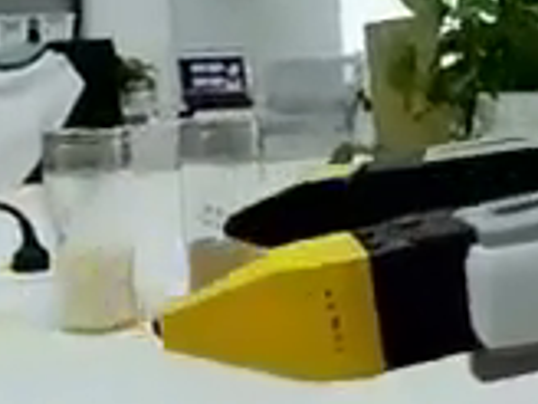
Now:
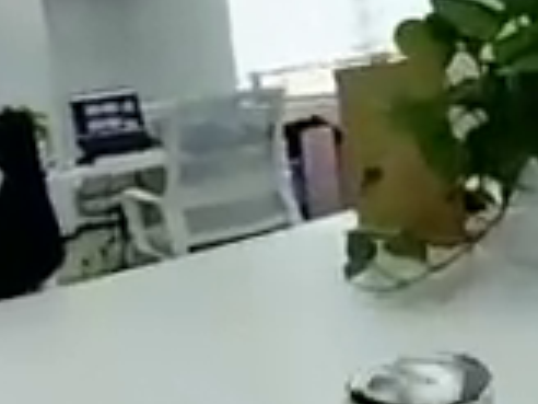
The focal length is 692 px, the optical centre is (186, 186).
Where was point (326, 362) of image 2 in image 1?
hidden
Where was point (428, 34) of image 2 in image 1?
out of view
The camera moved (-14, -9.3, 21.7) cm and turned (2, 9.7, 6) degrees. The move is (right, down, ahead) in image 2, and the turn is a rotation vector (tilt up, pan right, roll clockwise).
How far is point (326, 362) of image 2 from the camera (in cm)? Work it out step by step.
Same point in image 1: hidden, so can't triangulate
Depth by eye: about 57.0 cm
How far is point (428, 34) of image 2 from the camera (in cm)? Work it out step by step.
Same point in image 1: out of view, so can't triangulate
Depth by eye: about 76.8 cm
